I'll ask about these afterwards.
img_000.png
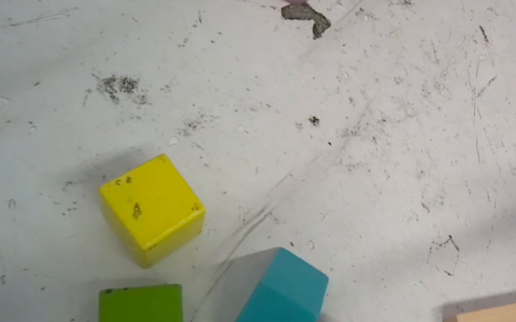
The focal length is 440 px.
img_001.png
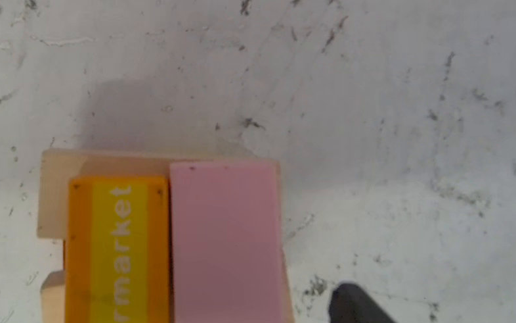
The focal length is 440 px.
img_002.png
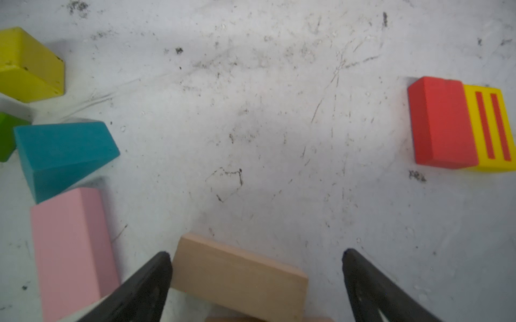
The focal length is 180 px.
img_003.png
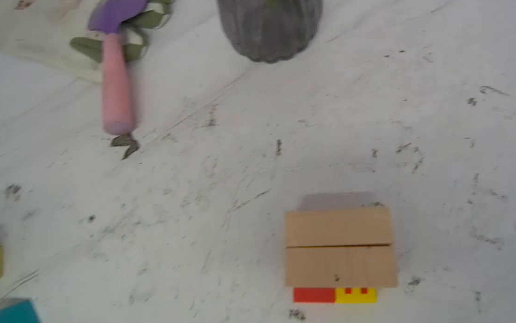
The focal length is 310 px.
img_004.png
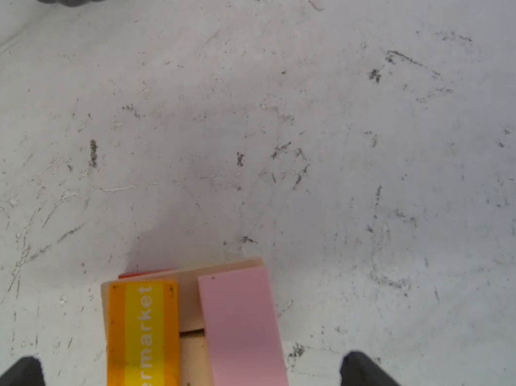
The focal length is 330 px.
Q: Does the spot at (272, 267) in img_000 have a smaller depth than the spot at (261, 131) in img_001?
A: No.
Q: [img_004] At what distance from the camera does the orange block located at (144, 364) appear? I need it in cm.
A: ~12.6 cm.
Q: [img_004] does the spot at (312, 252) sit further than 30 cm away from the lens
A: No.
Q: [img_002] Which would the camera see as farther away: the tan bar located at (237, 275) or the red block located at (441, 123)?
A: The red block.
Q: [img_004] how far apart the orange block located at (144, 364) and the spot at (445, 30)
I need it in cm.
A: ~24.5 cm.
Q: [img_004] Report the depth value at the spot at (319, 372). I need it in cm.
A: ~18.4 cm.
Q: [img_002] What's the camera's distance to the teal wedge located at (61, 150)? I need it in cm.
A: ~10.8 cm.
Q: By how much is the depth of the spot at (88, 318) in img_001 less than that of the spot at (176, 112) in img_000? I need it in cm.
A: 12.9 cm.
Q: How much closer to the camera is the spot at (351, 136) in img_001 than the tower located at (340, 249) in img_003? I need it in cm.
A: 3.1 cm.
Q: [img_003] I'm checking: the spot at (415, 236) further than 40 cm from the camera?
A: No.
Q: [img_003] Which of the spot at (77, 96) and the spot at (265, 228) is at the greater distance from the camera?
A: The spot at (77, 96).
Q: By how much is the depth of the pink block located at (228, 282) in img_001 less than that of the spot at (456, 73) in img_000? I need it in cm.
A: 18.0 cm.
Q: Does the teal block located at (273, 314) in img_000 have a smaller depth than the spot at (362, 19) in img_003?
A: Yes.
